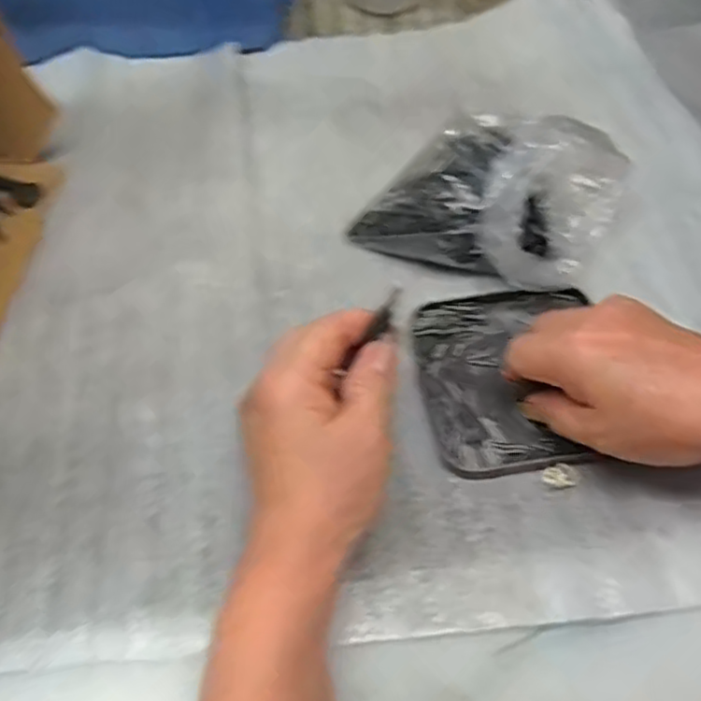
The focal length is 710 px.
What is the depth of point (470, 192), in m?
0.360
